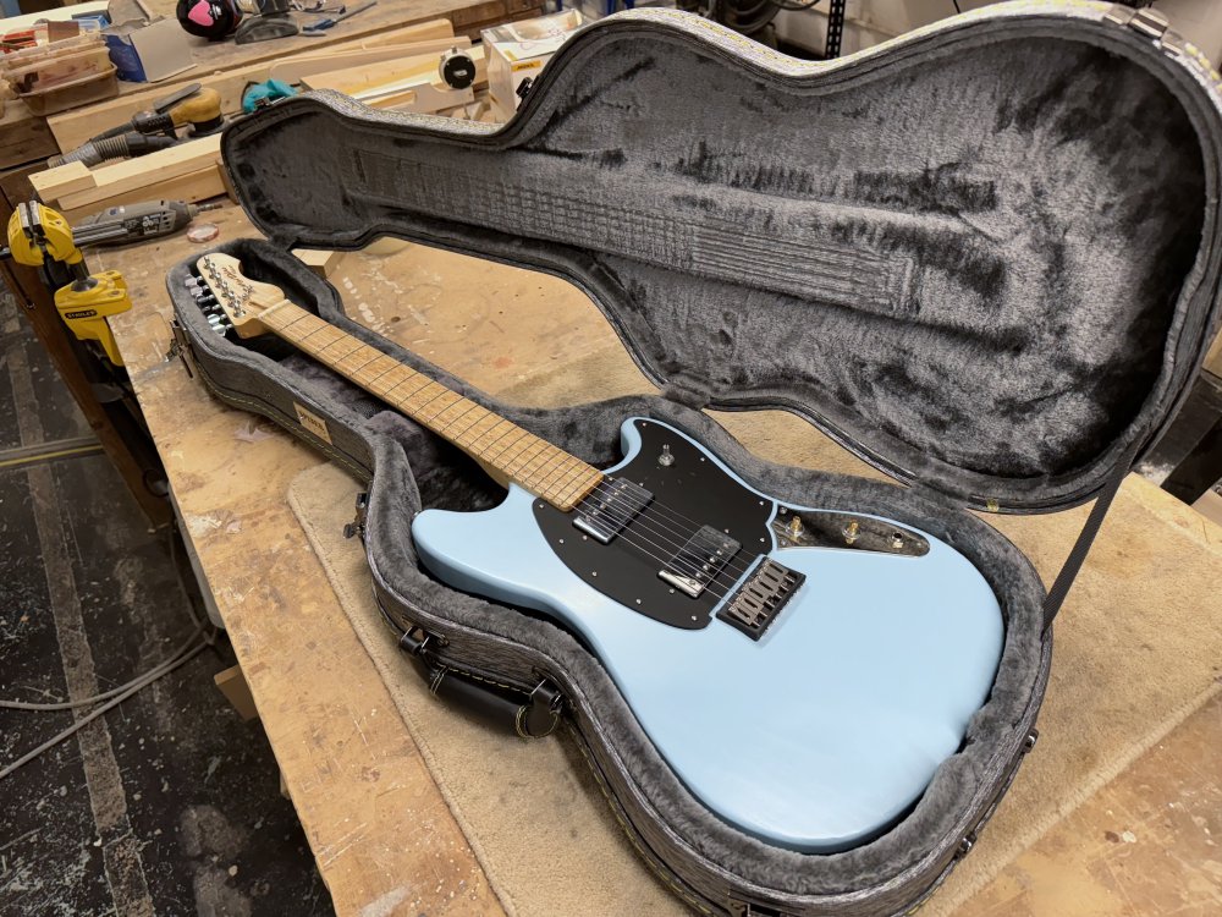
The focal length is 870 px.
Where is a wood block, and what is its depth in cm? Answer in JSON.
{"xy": [220, 82], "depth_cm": 160.1}
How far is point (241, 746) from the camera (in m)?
1.350
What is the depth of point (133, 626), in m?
1.498
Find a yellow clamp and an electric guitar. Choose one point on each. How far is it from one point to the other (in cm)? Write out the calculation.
Yellow clamp: pixel (95, 309), depth ≈ 118.8 cm
Electric guitar: pixel (699, 597), depth ≈ 83.6 cm
Difference in the image plane ≈ 85.2 cm
Depth difference = 118.8 − 83.6 = 35.2 cm
Total distance = √(difference in the image plane² + depth difference²) = √(85.2² + 35.2²) = 92.2 cm
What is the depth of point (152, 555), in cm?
159.9
